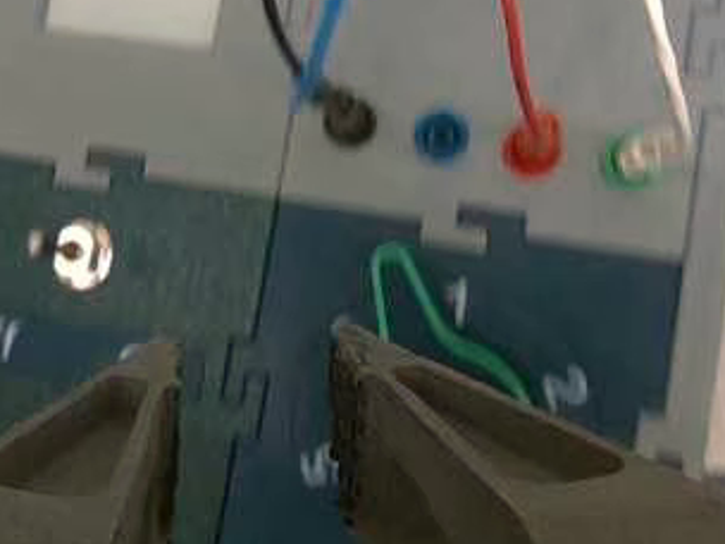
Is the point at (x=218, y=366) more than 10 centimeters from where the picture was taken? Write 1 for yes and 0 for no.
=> 1
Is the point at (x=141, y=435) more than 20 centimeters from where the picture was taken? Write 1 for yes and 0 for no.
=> 0
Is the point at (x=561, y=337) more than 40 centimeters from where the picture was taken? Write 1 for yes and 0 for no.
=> 0
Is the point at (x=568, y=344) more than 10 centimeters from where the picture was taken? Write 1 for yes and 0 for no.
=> 1
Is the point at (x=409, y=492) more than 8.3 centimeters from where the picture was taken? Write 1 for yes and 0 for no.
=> 1
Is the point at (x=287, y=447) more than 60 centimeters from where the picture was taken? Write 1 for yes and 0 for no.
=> 0
